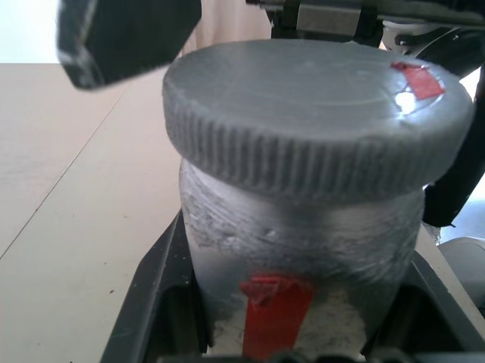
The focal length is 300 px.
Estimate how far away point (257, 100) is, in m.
0.054
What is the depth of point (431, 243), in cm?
27.7
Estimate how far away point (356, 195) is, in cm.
5.1
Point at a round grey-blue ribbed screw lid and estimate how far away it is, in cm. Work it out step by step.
Location: (295, 119)
Edges: (164, 109), (466, 130)
Apparent size = √((466 − 164)² + (130 − 109)²) = 303 px
Actual size ≈ 5.4 cm
Distance from the camera = focal length × actual size ÷ apparent size = 300 × 5.4 ÷ 303 = 5.3 cm
